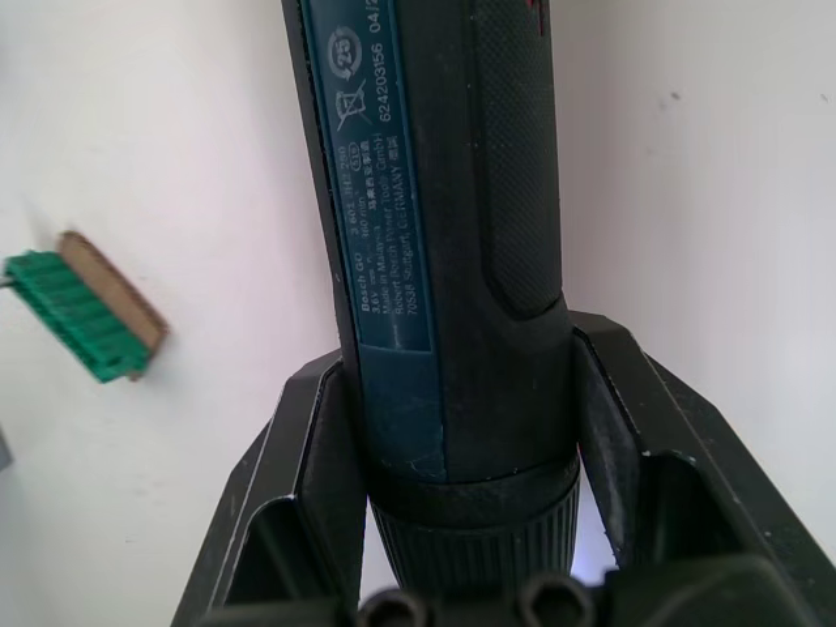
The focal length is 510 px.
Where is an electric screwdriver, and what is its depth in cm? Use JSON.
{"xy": [434, 136], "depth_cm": 6.2}
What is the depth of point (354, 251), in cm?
6.9
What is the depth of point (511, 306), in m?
0.069
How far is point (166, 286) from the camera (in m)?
0.136
